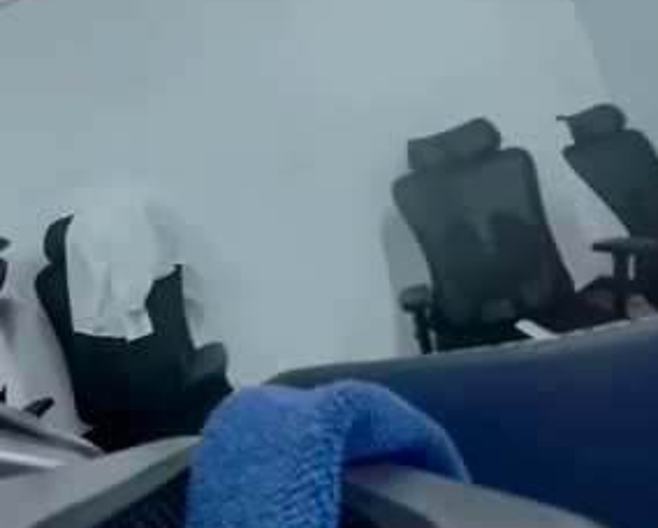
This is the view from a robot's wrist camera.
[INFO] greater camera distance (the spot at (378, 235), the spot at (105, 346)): the spot at (378, 235)
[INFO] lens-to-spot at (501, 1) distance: 1.61 m
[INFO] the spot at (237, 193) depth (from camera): 1.22 m
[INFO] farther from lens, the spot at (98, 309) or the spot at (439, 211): the spot at (439, 211)
